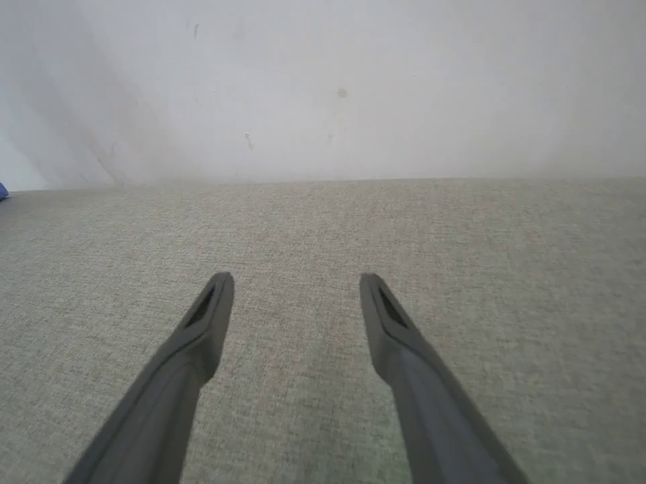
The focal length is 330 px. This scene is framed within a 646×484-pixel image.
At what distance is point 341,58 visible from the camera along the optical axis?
337 millimetres

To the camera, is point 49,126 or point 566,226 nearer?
point 566,226

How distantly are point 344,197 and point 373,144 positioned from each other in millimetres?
156

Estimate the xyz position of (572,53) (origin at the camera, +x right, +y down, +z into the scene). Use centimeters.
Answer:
(21.8, -16.6, 29.8)

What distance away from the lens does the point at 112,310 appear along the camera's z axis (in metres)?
0.17

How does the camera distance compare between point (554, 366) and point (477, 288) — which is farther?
point (477, 288)

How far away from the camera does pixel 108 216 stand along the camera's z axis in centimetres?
27.6

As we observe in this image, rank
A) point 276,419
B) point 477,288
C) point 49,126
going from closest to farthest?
point 276,419 → point 477,288 → point 49,126

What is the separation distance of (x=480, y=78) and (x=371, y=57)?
4.18 inches

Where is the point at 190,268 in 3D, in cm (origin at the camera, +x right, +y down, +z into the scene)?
(-7.9, 1.6, 19.3)

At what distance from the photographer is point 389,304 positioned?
0.10 m

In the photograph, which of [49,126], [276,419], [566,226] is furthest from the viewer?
[49,126]

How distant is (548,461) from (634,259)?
0.12 meters

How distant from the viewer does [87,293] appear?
0.600 feet

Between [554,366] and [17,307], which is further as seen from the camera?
[17,307]

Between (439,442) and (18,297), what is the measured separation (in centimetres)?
24.0

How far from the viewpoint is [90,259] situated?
21.4 centimetres

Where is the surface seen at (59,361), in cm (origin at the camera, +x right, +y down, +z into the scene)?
(-12.2, 5.6, 14.4)

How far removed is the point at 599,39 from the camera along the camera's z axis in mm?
287

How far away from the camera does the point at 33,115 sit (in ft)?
1.52

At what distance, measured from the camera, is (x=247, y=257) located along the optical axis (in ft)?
0.65

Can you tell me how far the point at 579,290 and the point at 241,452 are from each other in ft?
0.51
